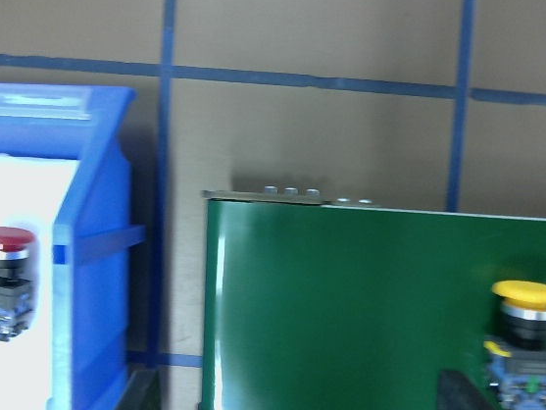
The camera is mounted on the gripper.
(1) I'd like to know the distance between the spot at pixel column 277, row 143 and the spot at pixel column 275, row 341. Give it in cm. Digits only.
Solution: 15.8
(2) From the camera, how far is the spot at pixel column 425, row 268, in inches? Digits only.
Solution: 12.2
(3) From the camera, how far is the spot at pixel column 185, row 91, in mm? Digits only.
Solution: 373
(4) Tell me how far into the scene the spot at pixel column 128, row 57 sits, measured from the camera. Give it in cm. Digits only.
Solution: 37.3
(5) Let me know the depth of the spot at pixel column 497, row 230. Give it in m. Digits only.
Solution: 0.308
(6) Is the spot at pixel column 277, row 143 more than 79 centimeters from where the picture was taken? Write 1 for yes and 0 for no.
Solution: 0
